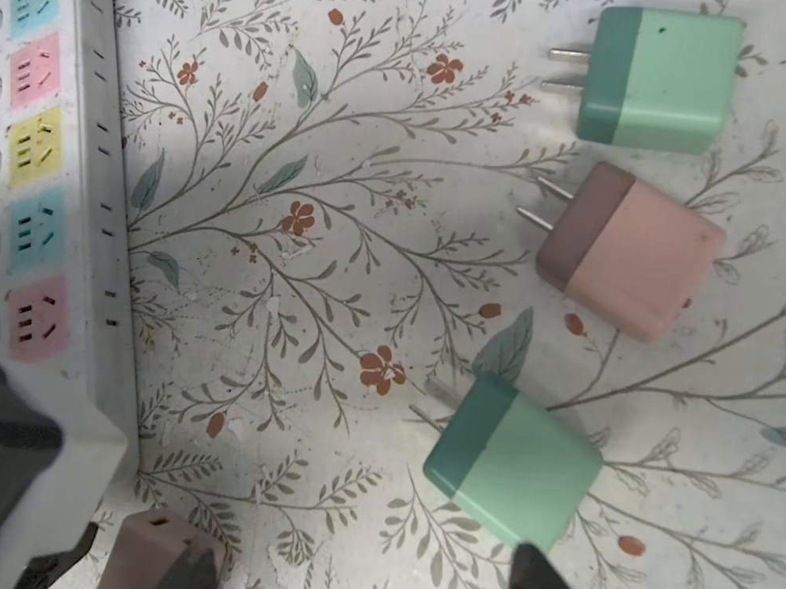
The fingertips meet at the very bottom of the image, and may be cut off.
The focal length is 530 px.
(1) Tell me the up/down offset of the plug at 629,248 relative to the end effector's line of sight in the wrist image. [metres]
Solution: I'd say 0.014 metres up.
(2) Need to know: does aligning with the plug at 629,248 require a leftward move of the jaws?
Solution: No
(3) How far must the end effector move forward until its tips are level with the plug at 629,248 (metres)?
Solution: 0.096 metres forward.
